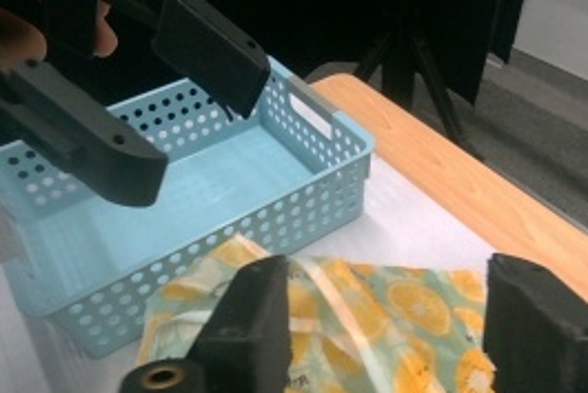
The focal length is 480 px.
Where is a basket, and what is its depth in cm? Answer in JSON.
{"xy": [265, 176], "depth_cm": 50.8}
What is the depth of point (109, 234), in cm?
46.4
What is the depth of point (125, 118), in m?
0.48
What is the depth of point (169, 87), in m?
0.48
